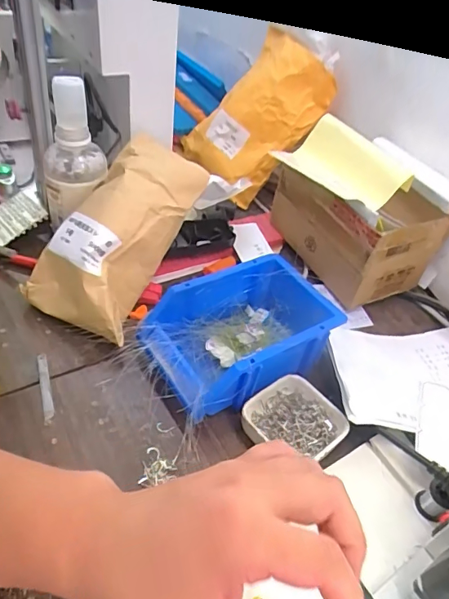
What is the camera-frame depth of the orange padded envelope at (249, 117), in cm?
72.9
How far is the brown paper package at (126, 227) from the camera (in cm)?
52.1
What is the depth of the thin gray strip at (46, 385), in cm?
45.6
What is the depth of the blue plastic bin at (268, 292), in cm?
48.5
